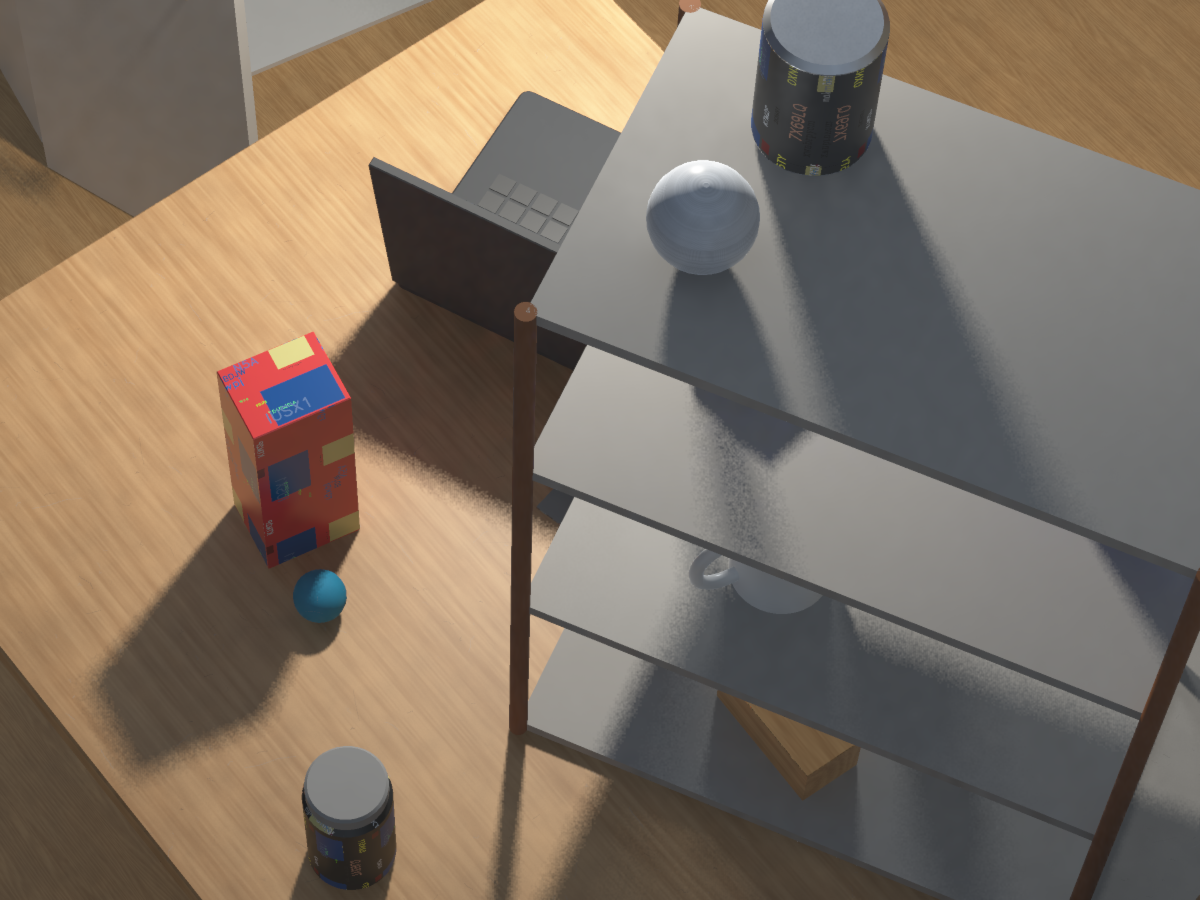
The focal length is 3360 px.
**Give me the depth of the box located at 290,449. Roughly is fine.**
8ft

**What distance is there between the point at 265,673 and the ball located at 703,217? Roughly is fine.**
2ft

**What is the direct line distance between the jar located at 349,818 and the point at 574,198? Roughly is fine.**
2ft

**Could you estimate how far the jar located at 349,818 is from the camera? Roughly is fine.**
8ft

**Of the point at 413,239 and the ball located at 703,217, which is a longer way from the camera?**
the point at 413,239

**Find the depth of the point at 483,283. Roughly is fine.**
8ft

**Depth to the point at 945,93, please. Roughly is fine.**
12ft

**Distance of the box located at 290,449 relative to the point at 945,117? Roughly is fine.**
2ft

